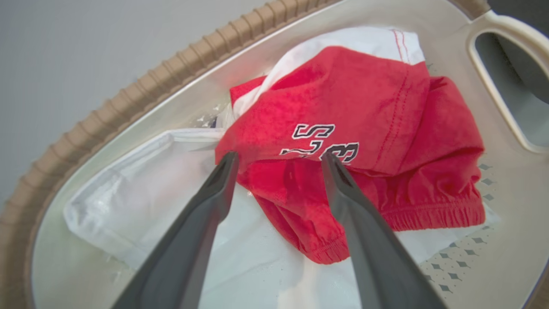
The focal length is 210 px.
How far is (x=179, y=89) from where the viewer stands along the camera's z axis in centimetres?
11.1

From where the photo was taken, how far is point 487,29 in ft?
0.447

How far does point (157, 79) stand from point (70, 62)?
0.224 metres

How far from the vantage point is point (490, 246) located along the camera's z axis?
0.156 metres

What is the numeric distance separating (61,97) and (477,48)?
397mm

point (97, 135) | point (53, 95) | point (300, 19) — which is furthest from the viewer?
point (53, 95)

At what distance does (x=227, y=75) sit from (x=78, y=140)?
0.081 meters

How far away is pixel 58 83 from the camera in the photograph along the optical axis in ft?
0.716

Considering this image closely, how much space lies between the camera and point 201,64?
0.109 m

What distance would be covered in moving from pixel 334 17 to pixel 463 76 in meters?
0.119

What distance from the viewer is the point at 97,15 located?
0.750ft

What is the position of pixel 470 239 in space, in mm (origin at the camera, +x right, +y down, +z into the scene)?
(167, 67, 169)

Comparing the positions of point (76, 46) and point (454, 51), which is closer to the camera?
point (454, 51)

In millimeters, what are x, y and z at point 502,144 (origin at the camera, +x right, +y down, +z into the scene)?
(183, -13, 157)

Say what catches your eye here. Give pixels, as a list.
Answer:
- white liner [128, 192]
- clothing [364, 107]

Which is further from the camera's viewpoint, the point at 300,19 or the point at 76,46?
the point at 76,46

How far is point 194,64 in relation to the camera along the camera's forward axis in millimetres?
107

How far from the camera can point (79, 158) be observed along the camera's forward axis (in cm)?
9.6
